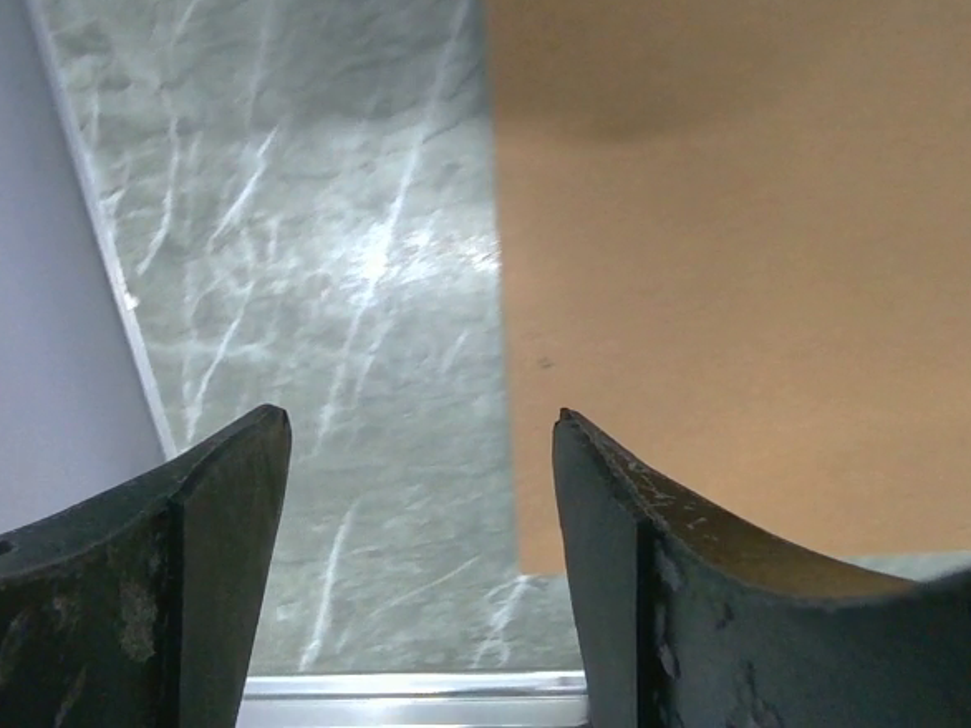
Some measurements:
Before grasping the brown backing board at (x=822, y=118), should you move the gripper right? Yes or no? yes
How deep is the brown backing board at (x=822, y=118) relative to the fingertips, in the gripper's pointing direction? 101 millimetres forward.
